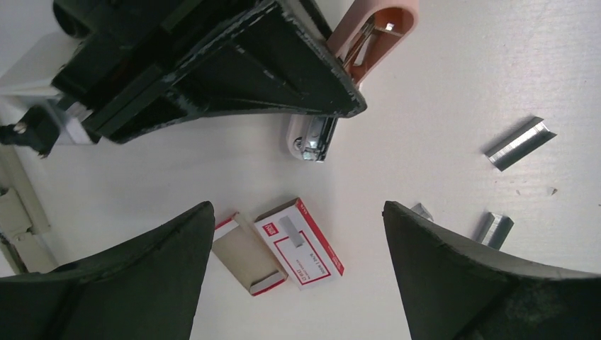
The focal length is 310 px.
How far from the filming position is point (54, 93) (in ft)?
0.46

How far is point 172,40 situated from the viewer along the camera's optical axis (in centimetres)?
11.1

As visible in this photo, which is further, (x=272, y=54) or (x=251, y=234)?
(x=251, y=234)

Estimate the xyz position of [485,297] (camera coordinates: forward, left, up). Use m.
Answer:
(0.068, -0.041, -0.028)

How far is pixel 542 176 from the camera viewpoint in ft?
0.61

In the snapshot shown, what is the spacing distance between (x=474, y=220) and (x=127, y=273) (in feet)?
0.68

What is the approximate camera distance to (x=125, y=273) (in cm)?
7.3

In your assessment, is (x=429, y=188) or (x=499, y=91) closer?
(x=499, y=91)

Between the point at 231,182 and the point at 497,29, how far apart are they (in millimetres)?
193

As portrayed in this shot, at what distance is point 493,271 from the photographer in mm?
66

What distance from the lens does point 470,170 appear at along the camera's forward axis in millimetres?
193

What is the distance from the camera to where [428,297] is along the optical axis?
98mm

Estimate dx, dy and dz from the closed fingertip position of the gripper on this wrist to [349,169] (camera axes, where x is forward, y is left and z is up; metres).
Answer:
(0.060, -0.033, 0.019)

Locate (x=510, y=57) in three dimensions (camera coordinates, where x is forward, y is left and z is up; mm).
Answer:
(167, -115, 64)

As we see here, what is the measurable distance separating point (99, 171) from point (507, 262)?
0.28 m

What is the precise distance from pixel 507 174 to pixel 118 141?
21.8cm

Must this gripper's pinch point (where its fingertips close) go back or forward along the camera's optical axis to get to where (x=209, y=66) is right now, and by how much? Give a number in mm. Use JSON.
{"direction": "back", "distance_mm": 29}

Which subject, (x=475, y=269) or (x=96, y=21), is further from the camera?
(x=96, y=21)

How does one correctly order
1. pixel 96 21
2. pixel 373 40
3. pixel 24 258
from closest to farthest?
pixel 96 21 → pixel 373 40 → pixel 24 258

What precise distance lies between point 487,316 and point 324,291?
7.77 inches

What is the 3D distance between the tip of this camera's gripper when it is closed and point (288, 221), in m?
0.07

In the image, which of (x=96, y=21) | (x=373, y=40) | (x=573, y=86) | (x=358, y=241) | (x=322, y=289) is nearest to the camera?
(x=96, y=21)

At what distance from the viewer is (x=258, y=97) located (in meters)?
0.14

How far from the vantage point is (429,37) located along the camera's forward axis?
0.562ft

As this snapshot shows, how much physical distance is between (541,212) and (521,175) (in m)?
0.03

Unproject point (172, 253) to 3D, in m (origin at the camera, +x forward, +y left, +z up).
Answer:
(0.099, 0.043, -0.026)

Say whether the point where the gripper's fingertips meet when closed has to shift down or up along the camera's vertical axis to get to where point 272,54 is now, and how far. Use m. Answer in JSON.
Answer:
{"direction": "up", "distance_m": 0.063}
